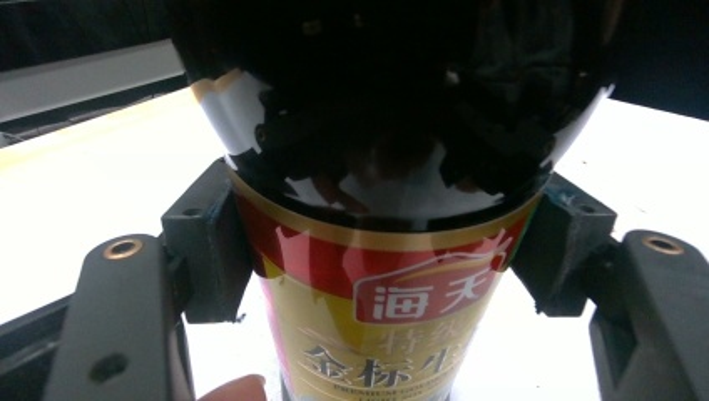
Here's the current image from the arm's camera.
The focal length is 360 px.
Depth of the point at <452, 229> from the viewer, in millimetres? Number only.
65
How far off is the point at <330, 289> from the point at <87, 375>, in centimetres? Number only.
4.0
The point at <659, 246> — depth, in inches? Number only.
2.9
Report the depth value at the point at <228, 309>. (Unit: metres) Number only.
0.083
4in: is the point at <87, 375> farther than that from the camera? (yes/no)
no
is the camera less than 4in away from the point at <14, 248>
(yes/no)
no
